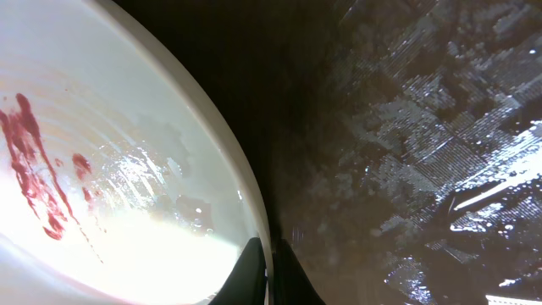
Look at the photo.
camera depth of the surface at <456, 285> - 3.5 inches
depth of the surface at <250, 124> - 3.0 inches
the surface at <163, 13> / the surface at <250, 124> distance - 1.4 inches
